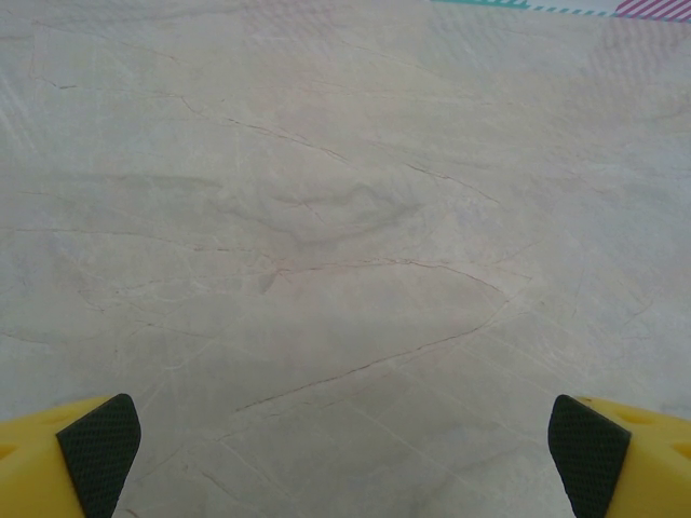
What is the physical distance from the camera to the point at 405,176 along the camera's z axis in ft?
0.730

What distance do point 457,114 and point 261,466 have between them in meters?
0.222

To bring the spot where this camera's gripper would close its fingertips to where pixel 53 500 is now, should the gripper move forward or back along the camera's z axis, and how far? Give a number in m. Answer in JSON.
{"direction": "back", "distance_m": 0.025}

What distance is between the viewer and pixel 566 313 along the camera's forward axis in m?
0.180

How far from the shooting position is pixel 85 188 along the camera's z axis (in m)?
0.199

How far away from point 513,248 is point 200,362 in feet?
0.480

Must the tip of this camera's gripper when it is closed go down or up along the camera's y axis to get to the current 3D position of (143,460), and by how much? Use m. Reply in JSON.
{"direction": "down", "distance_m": 0.028}

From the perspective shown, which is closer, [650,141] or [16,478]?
[16,478]

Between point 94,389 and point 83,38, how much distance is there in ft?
0.810

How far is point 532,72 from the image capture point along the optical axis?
0.299 meters

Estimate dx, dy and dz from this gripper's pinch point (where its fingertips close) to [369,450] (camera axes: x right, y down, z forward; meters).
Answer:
(0.009, 0.028, 0.048)

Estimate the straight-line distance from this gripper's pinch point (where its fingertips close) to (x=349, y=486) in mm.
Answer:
55

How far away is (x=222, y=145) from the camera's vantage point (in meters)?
0.225

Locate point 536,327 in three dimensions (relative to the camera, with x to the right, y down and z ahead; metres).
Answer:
(0.081, 0.028, 0.174)

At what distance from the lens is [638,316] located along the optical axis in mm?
182

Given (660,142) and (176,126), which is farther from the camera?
(660,142)

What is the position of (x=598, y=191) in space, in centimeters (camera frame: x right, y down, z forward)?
(14.1, -3.7, 22.9)

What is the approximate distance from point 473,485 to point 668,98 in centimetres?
30.6

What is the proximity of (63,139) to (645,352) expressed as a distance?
29.0 centimetres

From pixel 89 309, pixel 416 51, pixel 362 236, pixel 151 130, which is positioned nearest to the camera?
pixel 89 309

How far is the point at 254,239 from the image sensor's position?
0.189m

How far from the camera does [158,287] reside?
171 mm

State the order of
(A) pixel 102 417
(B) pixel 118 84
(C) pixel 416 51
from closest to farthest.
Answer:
(A) pixel 102 417 → (B) pixel 118 84 → (C) pixel 416 51

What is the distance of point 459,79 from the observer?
11.21 inches

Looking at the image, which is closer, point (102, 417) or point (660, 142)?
point (102, 417)

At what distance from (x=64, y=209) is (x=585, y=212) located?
25.4cm

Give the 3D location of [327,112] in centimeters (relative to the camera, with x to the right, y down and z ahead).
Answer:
(-0.7, -8.7, 24.9)
